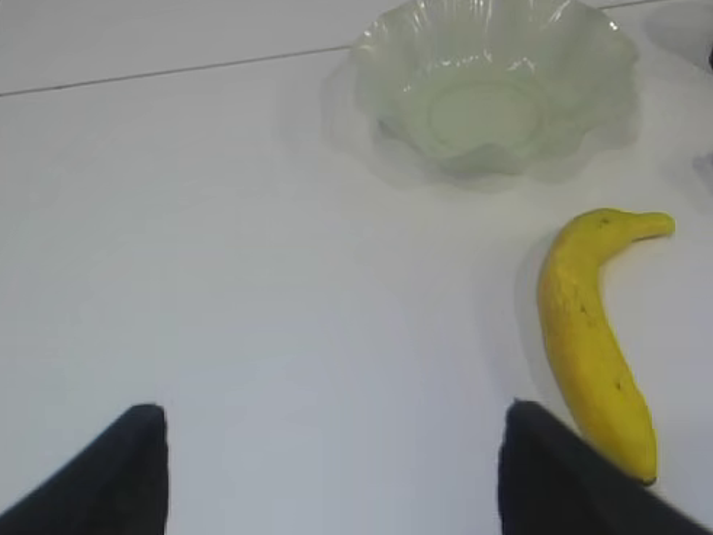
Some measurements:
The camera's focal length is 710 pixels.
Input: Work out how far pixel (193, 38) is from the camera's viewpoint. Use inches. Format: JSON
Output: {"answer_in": 27.5}
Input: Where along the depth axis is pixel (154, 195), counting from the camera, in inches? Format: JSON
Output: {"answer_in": 22.1}
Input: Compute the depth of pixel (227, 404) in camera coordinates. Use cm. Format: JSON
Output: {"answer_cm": 44.2}
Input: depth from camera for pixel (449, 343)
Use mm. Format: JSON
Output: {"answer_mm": 460}
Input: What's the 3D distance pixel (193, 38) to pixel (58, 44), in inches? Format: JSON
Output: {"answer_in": 5.5}
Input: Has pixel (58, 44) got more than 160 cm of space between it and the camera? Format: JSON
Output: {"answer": false}
